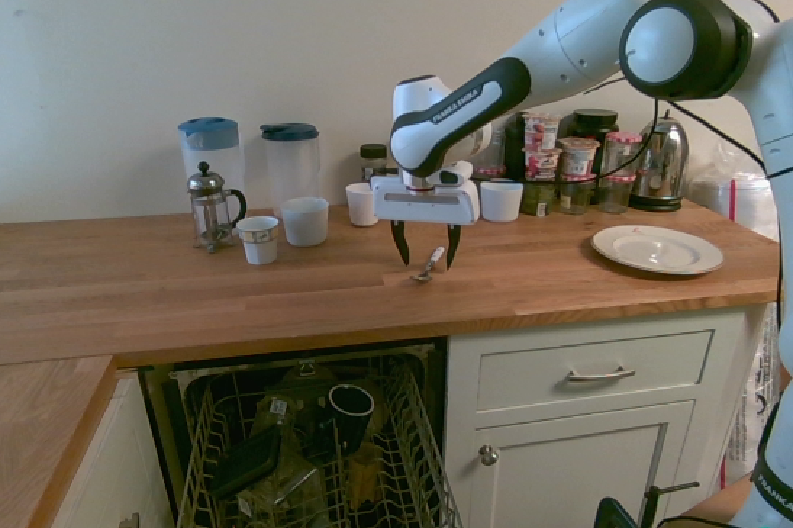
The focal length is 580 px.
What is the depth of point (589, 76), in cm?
70.7
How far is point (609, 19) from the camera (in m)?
0.647
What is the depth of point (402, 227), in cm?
109.1
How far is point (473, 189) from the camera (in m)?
1.013
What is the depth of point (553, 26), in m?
0.704
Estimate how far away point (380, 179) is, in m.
1.066
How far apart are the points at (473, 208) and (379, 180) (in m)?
0.182
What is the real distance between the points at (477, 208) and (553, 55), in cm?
35.7
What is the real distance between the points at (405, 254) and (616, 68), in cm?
53.1
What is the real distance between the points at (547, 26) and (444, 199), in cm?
37.3
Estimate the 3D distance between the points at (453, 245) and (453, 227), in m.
0.038
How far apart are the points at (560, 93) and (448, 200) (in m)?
0.325
